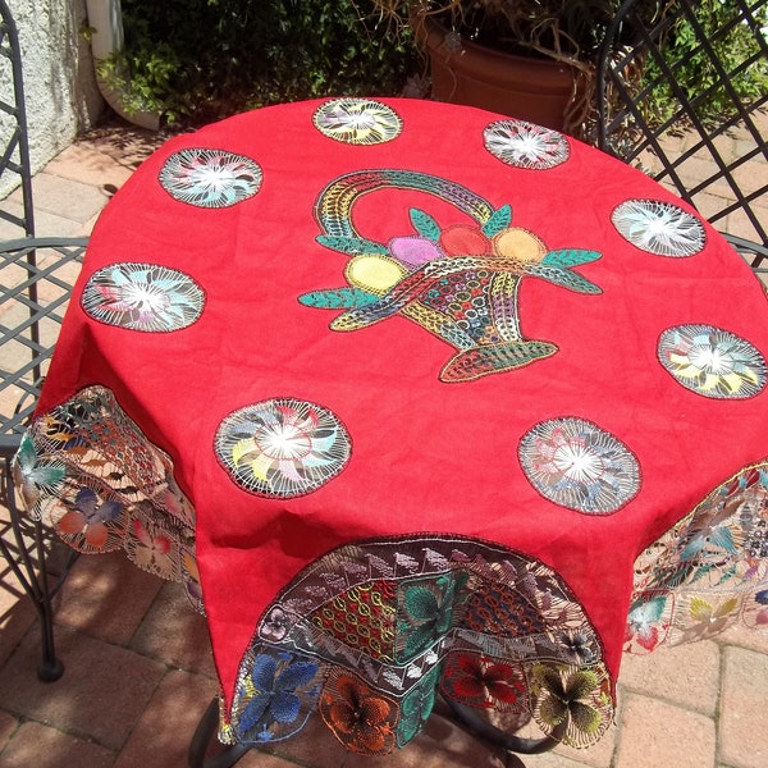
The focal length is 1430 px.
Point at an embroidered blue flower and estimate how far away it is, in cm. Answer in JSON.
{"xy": [274, 695], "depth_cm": 154.5}
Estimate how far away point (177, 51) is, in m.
3.314
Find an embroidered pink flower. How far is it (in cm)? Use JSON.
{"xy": [483, 682], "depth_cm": 163.9}
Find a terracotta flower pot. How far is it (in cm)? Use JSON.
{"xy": [497, 78], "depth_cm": 290.8}
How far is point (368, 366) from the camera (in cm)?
159.2
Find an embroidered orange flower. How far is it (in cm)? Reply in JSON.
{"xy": [359, 716], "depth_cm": 156.1}
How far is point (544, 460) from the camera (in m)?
1.516
